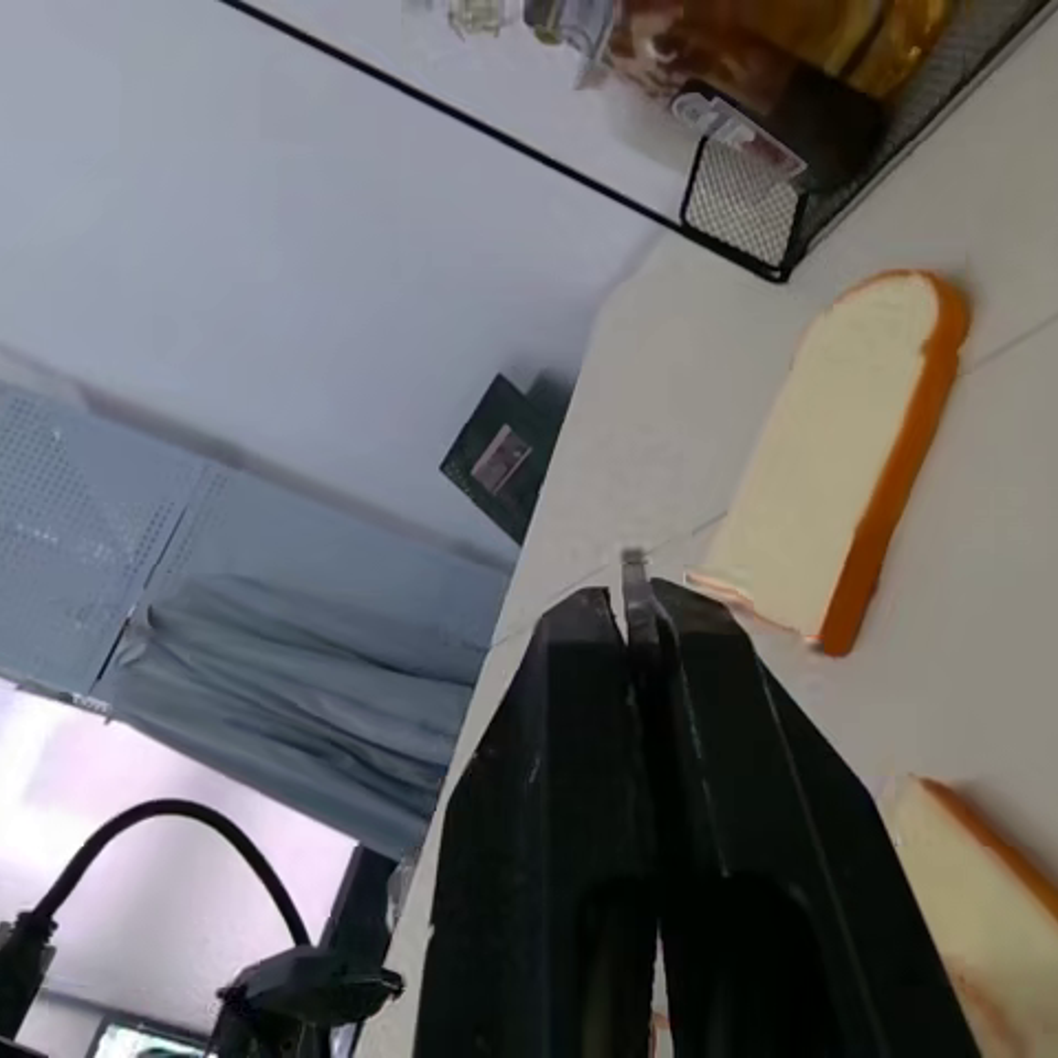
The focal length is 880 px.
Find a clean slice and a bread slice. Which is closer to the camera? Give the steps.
Clean slice: pixel (840, 452), depth ≈ 29.8 cm
Bread slice: pixel (1028, 937), depth ≈ 16.3 cm
Depths: 16.3 < 29.8
Closer: bread slice
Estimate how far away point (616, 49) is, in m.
0.403
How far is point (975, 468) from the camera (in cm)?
24.8
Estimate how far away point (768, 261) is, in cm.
43.7
